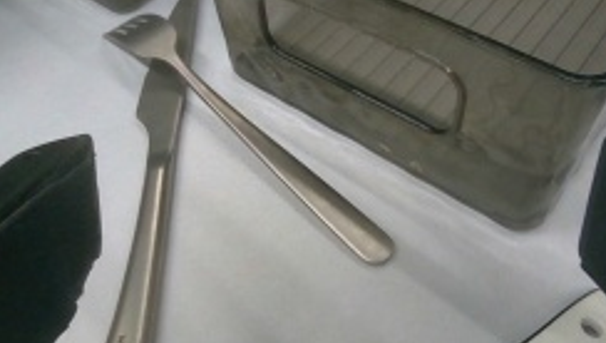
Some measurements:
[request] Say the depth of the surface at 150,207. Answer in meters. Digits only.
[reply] 0.207
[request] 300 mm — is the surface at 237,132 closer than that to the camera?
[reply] yes
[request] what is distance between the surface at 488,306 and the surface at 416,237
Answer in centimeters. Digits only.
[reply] 3.2
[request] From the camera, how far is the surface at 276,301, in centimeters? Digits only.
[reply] 18.5
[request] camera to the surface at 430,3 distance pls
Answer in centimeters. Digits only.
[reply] 26.7
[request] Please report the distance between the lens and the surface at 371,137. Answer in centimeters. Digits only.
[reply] 21.0
